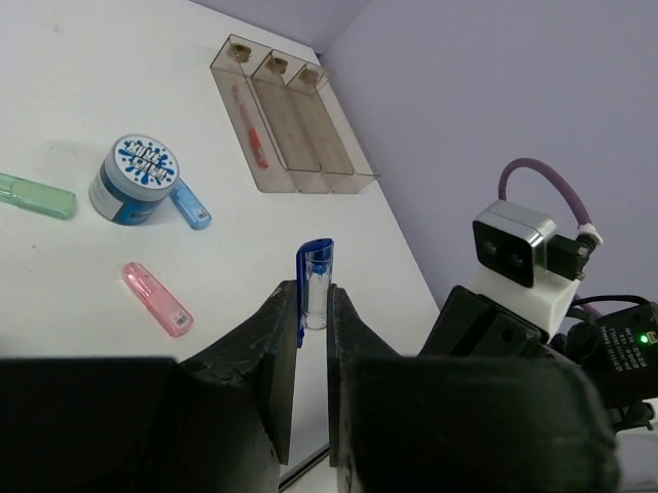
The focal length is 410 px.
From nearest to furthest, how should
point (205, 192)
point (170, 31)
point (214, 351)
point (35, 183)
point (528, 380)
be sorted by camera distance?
point (528, 380) < point (214, 351) < point (35, 183) < point (205, 192) < point (170, 31)

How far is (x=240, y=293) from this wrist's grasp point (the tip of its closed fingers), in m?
0.338

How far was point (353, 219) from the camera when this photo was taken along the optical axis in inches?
27.44

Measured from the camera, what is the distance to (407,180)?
818 millimetres

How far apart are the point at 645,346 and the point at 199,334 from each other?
36.7cm

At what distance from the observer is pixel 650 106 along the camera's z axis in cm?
56.9

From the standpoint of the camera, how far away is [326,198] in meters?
0.670

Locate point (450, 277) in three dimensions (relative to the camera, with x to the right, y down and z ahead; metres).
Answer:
(0.237, 0.054, 0.786)

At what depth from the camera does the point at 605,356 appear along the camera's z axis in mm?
247

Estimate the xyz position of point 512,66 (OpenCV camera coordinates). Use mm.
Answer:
(309, -310, 673)

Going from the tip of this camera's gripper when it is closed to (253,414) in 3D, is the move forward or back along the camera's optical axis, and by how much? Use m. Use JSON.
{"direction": "back", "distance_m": 0.085}

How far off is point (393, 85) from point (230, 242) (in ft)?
1.702

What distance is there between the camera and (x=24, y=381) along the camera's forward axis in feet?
0.108

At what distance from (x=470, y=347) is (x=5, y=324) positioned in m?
0.341

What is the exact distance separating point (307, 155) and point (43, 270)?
1.450 ft

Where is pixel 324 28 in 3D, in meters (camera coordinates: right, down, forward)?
(-0.010, -0.469, 0.846)

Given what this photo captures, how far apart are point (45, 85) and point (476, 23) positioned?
2.174 ft

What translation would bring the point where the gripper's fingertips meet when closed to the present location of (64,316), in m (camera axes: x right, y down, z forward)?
(-0.218, 0.040, 0.189)

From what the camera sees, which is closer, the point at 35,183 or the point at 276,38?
the point at 35,183

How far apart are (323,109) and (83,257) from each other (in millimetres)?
556

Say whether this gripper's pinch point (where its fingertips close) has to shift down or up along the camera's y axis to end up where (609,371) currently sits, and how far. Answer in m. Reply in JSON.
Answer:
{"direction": "down", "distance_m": 0.057}

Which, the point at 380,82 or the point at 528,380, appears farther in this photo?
the point at 380,82

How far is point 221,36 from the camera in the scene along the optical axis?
0.671 metres

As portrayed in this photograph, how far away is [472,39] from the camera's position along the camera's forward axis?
2.324 feet

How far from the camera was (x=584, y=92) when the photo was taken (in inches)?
24.21

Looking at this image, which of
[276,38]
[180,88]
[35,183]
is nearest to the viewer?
[35,183]

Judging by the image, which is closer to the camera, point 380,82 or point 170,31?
point 170,31
